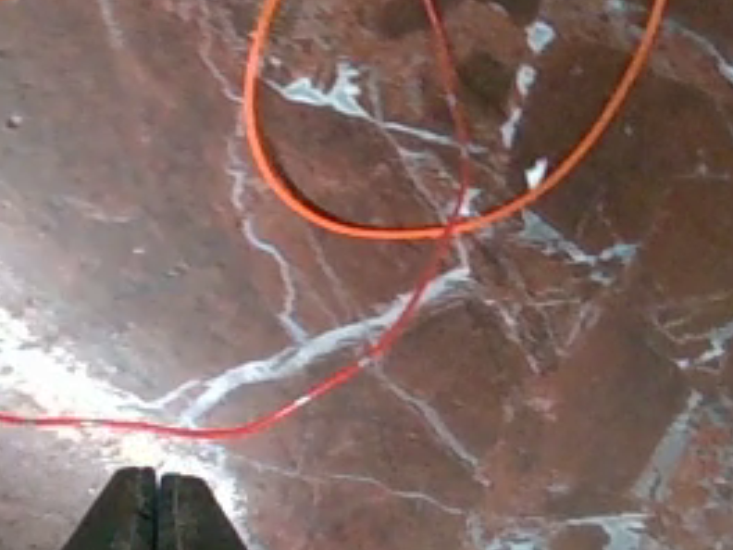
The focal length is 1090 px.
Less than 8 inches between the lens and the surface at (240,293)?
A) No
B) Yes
A) No
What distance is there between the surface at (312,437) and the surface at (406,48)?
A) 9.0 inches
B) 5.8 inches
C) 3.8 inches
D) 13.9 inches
C) 3.8 inches
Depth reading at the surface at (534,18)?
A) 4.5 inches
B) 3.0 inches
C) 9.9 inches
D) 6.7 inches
C) 9.9 inches
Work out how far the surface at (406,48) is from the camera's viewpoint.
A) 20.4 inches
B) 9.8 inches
B) 9.8 inches
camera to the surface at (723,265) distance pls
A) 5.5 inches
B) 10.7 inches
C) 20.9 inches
B) 10.7 inches
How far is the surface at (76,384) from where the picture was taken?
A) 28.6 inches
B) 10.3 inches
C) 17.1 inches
B) 10.3 inches
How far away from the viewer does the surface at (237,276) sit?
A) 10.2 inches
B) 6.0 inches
A) 10.2 inches
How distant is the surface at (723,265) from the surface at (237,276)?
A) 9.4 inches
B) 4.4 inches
B) 4.4 inches
